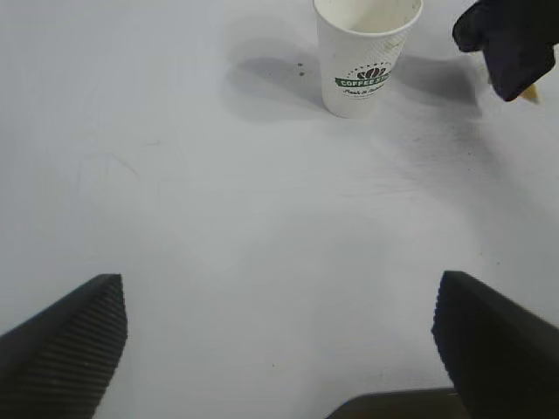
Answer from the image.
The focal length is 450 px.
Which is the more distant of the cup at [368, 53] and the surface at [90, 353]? the cup at [368, 53]
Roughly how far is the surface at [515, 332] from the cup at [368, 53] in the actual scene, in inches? 11.8 inches
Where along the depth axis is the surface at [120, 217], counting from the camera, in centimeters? 39.7 centimeters
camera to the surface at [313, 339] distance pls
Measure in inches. 13.7 inches
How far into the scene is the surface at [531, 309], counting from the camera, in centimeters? 35.7 centimeters
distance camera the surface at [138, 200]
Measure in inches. 15.9 inches
